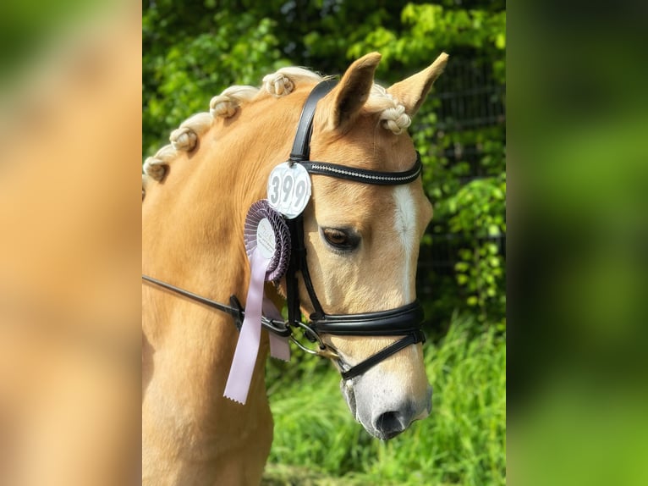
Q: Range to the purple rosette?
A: 1.48m
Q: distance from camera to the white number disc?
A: 1.48m
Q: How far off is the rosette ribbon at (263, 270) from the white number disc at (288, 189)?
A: 0.13m
